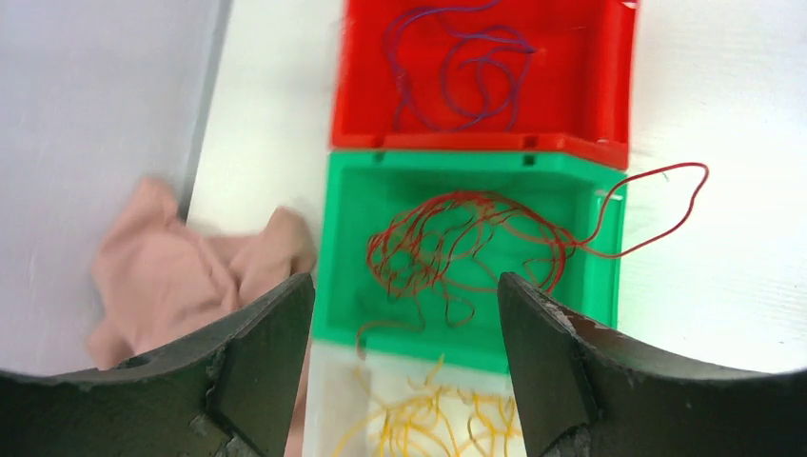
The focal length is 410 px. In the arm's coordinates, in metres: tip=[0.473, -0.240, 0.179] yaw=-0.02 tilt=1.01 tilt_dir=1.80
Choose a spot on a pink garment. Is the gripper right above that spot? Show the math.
Pink garment: pixel (177, 278)
Where the gripper would land: (486, 272)
Error right in the image ≈ -0.254 m
Error up in the image ≈ -0.006 m
Image right, in the arm's axes = (cos(yaw), sin(yaw)) = (cos(-0.02), sin(-0.02)) = (1.000, -0.020)
Image up, in the arm's axes = (-sin(yaw), cos(yaw)) = (0.020, 1.000)
Move = error right * image right + error up * image up = -0.254 * (1.000, -0.020) + (-0.006) * (0.020, 1.000) = (-0.254, -0.001) m
New position = tip + move = (0.473, -0.240) + (-0.254, -0.001) = (0.219, -0.241) m
Distance to move = sqrt((-0.254)^2 + (-0.001)^2) = 0.254 m
Lined up (within 0.02 m)? 0.254 >= 0.02, so no
